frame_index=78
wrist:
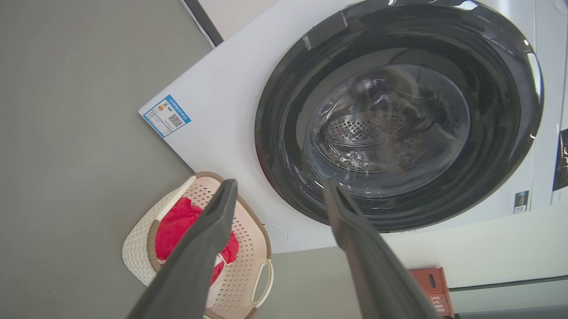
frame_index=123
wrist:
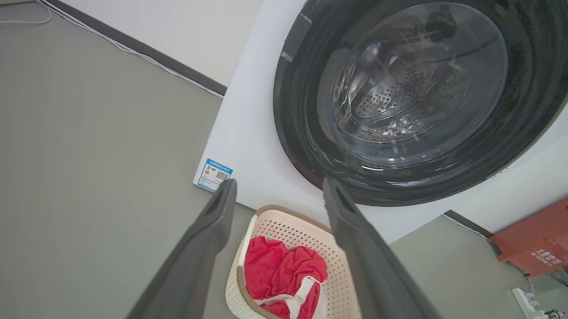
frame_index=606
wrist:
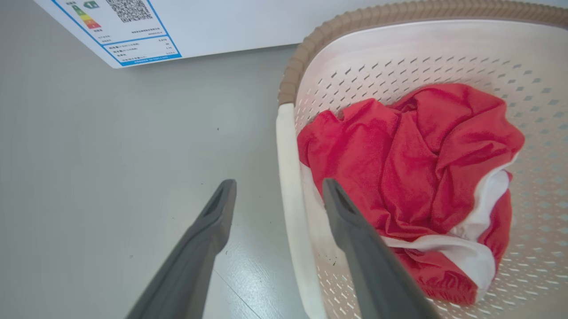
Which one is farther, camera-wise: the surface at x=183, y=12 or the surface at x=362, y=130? surface at x=362, y=130
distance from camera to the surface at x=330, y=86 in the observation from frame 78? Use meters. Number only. 0.376
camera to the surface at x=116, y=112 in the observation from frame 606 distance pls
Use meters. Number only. 0.244
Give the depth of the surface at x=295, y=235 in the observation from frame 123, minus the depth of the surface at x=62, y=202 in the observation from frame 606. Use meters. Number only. 0.321
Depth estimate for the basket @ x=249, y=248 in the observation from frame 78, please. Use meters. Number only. 0.558
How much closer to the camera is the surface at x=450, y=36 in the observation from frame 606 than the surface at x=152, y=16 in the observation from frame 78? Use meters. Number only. 0.479
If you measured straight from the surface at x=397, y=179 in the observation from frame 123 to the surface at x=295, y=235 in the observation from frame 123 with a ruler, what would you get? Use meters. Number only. 0.281
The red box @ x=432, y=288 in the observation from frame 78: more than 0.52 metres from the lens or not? Yep
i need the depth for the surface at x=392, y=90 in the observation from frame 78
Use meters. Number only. 0.388
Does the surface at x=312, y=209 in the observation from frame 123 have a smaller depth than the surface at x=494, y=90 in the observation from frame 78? Nope
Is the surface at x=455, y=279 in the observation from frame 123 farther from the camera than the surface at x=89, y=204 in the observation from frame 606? Yep
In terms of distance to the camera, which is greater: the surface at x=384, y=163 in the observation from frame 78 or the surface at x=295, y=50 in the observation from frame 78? surface at x=384, y=163 in the observation from frame 78
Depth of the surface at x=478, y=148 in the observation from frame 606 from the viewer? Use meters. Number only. 0.178
